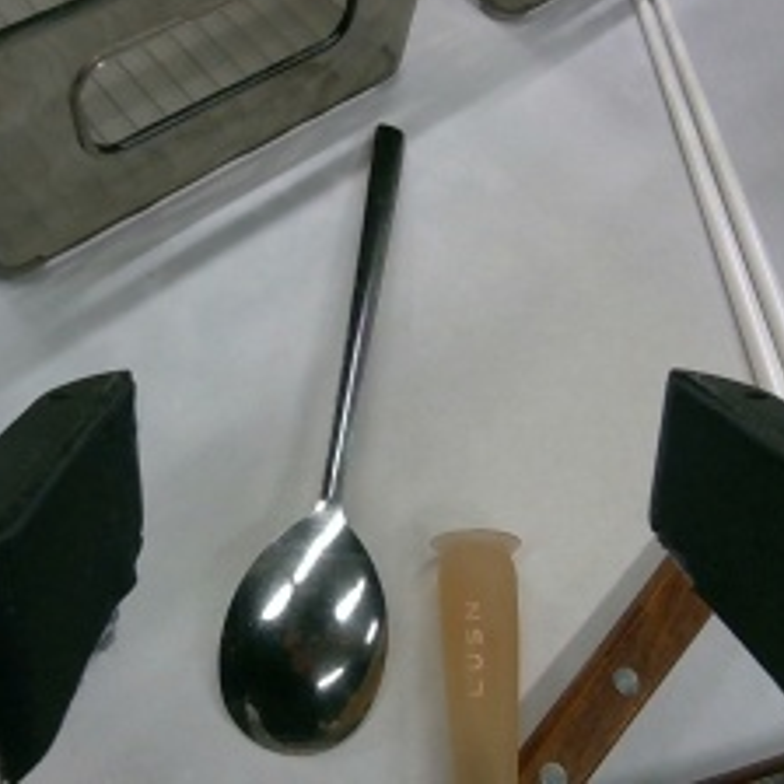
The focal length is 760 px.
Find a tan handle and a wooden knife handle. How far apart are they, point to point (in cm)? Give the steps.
Tan handle: pixel (481, 642), depth ≈ 16.5 cm
Wooden knife handle: pixel (610, 680), depth ≈ 17.3 cm
Offset across the image ≈ 3.3 cm
Depth offset = 17.3 - 16.5 = 0.8 cm
Straight-line distance = √(offset across the image² + depth offset²) = √(3.3² + 0.8²) = 3.4 cm
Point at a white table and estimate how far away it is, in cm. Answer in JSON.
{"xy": [544, 274], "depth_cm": 23.0}
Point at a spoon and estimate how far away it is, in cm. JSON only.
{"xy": [320, 551], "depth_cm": 17.6}
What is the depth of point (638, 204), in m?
0.25
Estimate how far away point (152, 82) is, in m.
0.22
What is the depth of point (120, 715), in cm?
16.6
